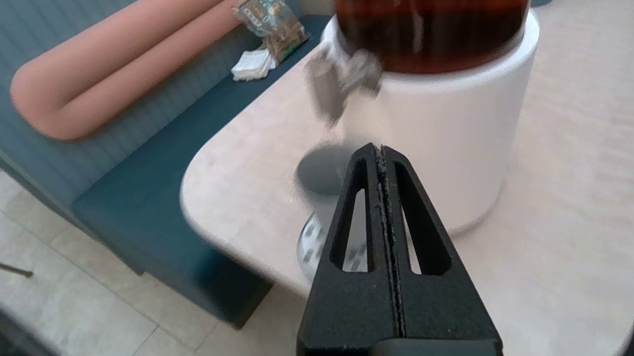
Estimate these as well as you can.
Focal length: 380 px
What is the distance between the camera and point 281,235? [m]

Relative to the camera, point 281,235 sits at a depth of 0.516 meters.

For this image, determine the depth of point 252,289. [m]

From the lens, point 252,289 is about 1.108 meters away.

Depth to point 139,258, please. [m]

The distance between the camera and point 139,258 comes out to 1.085 meters.

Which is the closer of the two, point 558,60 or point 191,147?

In the comparison between point 558,60 and point 191,147, the closer to the camera is point 558,60.

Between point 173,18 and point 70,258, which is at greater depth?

Given point 173,18 and point 70,258, the farther one from the lens is point 70,258.

